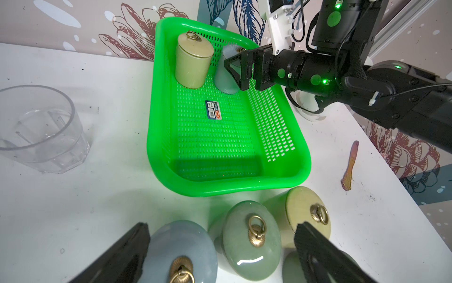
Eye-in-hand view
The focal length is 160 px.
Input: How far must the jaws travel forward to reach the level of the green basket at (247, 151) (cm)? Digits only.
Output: 24.4
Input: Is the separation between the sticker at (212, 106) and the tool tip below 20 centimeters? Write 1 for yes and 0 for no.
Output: 0
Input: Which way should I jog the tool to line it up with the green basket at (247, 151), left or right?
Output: right
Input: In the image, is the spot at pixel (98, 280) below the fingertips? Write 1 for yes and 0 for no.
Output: 1
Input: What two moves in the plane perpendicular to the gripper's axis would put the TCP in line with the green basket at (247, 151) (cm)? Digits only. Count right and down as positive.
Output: (5.4, 9.9)
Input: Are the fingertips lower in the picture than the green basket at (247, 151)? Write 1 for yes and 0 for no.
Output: 1
